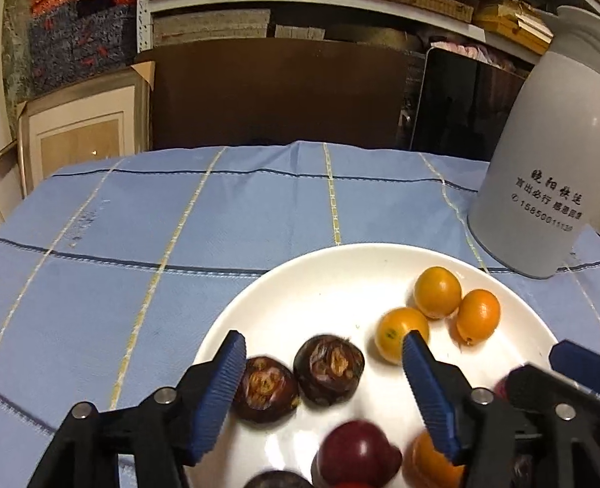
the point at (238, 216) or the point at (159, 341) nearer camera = point at (159, 341)
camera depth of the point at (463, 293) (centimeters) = 22
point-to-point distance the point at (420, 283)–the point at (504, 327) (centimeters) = 9
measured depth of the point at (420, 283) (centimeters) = 20
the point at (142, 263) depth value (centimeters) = 25
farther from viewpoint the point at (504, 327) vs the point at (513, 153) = point at (513, 153)
